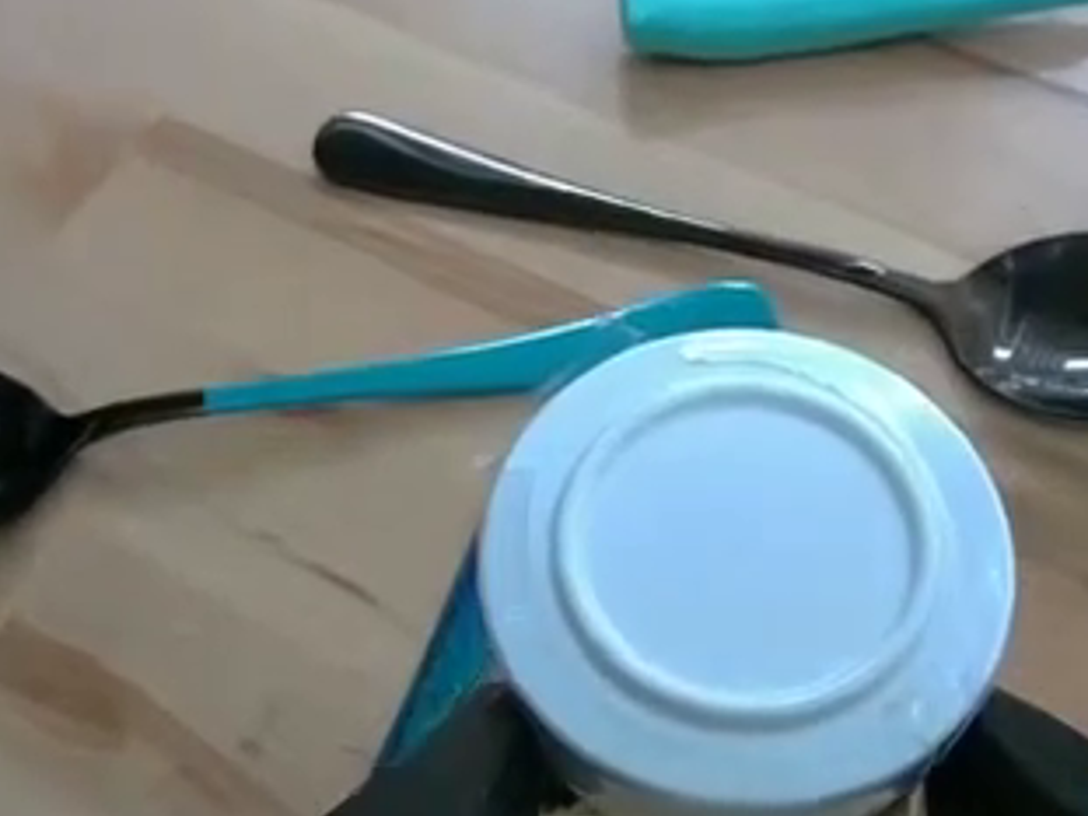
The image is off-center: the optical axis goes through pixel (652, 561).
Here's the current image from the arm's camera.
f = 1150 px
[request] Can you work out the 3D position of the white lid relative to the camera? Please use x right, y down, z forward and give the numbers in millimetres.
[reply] [8, 1, 94]
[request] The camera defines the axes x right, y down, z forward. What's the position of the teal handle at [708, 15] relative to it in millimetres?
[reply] [14, -115, 245]
